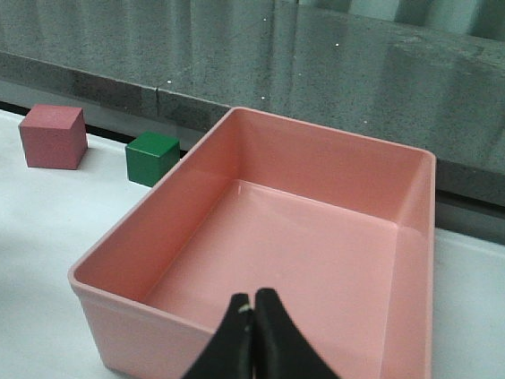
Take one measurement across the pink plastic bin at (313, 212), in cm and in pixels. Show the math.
True span ≈ 24.6 cm
Opposite edges: (107, 233), (432, 281)
Span in pixels = √((432 − 107)² + (281 − 233)²) = 329 px
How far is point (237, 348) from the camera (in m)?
0.084
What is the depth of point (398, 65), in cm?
75.0
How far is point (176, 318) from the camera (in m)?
0.279
